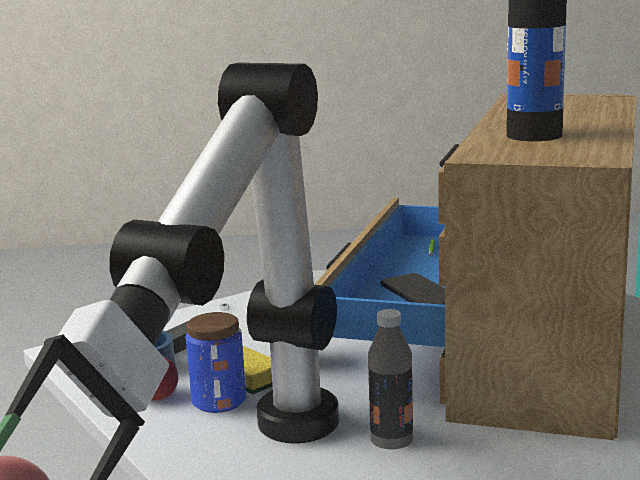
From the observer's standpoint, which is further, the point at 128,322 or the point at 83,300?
the point at 83,300

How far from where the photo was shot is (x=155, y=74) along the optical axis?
14.038ft

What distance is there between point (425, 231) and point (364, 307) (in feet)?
1.569

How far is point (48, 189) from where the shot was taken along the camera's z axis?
4.400 metres

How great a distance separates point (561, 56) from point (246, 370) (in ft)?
2.062

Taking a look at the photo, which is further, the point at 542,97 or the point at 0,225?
the point at 0,225

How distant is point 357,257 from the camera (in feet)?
4.948

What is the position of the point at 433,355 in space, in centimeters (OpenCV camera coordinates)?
(17.9, 18.2, 152.9)

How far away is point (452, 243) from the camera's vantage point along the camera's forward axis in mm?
1242

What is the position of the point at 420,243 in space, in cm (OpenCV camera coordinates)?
(18.0, 0.6, 174.1)

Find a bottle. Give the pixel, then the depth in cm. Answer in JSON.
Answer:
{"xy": [390, 384], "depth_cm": 122.9}

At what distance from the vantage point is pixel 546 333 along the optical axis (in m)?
1.239

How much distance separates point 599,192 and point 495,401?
31.5 centimetres

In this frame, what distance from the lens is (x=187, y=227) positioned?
3.366ft

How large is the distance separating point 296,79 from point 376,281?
1.689 feet

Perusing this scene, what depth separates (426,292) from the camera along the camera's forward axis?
1482mm

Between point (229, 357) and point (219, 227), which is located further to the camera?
point (229, 357)

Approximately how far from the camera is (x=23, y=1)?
13.620 feet
